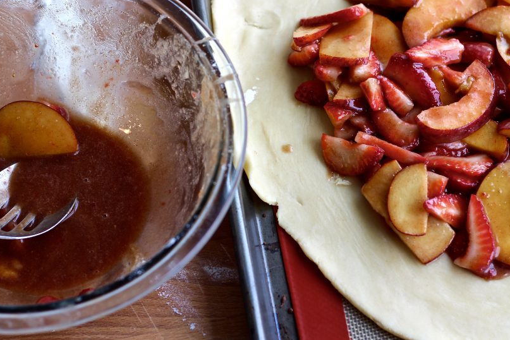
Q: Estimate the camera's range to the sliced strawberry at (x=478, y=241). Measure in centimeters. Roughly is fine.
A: 44 centimeters
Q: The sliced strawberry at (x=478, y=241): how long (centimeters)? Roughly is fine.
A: 4 centimeters
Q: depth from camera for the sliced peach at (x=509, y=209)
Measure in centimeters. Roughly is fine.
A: 45 centimeters
